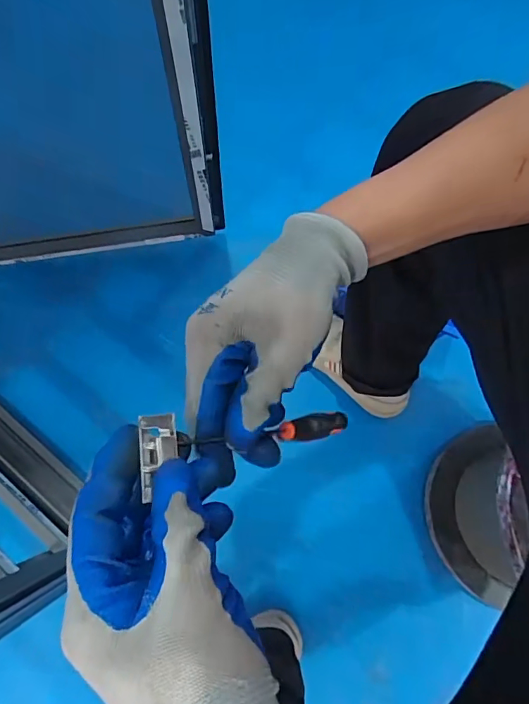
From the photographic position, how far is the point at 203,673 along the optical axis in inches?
7.06

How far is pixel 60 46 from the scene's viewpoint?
109.7 centimetres

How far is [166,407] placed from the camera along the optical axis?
77.0 centimetres

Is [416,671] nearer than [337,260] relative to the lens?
No

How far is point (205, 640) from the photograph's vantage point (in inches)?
7.28

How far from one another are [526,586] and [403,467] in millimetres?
365

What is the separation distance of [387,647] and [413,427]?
1.035ft

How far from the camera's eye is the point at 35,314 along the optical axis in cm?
78.9

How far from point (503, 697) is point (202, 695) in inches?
11.66

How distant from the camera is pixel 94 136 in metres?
1.17

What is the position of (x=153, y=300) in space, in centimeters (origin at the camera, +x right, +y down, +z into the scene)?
(-20.2, -9.3, 80.2)

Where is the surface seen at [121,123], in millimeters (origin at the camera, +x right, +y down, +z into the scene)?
(-374, -596, 1128)

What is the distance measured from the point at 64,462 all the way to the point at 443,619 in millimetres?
616

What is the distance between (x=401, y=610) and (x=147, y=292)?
0.64m

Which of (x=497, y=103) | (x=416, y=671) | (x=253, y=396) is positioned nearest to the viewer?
(x=253, y=396)

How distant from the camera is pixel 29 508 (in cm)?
55.9

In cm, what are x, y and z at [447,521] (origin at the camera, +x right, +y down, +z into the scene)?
(26.4, 24.9, 72.6)

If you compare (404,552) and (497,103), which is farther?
(404,552)

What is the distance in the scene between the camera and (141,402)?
2.510 feet

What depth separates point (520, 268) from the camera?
360mm

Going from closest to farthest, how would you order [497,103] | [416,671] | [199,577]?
[199,577] < [497,103] < [416,671]

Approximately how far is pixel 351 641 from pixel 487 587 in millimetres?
210

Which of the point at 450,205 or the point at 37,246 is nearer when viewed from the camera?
the point at 450,205
